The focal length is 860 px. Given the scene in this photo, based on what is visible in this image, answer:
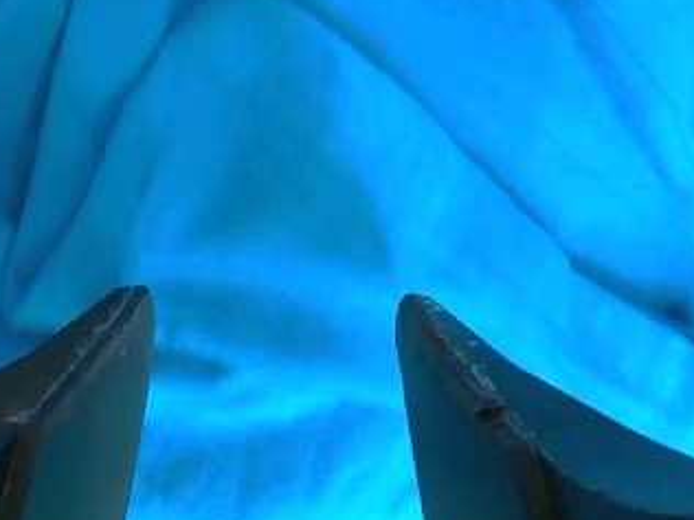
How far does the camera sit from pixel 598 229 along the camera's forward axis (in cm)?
18.9

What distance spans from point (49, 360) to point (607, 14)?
0.393ft

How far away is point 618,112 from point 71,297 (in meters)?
0.114

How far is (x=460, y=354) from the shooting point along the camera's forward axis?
11.5cm

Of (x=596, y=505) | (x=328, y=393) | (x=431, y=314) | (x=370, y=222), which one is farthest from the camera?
(x=328, y=393)

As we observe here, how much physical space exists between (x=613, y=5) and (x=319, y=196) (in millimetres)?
66

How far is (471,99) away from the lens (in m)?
0.164

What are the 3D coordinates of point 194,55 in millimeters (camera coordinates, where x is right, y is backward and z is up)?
(-27, -146, 36)

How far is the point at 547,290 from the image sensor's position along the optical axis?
0.611 ft

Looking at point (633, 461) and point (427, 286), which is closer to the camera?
point (633, 461)

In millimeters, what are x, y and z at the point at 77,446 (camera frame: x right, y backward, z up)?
(-31, -97, -21)

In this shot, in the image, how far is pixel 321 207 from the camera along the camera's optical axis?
0.161 meters

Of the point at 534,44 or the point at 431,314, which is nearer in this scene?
the point at 431,314

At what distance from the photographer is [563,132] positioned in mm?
176

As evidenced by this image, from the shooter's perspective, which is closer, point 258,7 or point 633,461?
point 633,461

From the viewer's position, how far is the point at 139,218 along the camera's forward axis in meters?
0.151

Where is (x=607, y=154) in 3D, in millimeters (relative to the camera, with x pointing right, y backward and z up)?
(54, -182, 22)

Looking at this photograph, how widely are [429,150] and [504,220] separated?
0.083 feet

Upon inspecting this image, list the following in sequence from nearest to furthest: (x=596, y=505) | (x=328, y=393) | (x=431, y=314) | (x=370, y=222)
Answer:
(x=596, y=505) → (x=431, y=314) → (x=370, y=222) → (x=328, y=393)

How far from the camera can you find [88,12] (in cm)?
13.8

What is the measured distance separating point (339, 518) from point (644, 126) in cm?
10.8

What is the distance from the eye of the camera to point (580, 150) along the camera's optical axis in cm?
17.9

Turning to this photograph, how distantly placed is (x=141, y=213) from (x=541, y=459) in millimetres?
93
